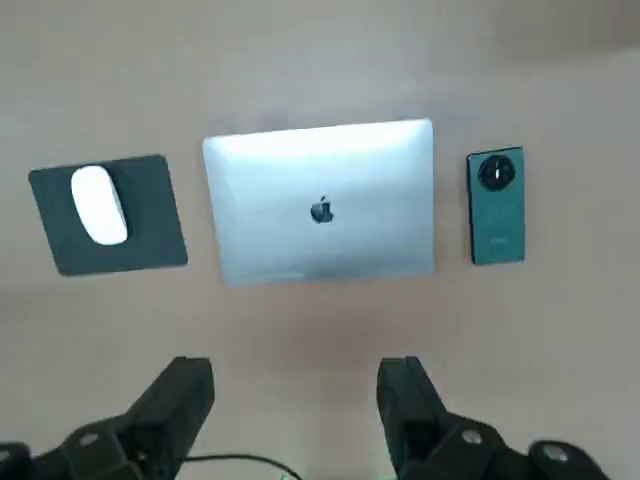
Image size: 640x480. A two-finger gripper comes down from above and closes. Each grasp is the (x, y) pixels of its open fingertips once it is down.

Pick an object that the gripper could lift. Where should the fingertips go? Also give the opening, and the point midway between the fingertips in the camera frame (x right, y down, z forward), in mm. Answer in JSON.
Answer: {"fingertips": [[74, 206], [126, 182]], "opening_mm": 90, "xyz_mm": [-318, -71, 549]}

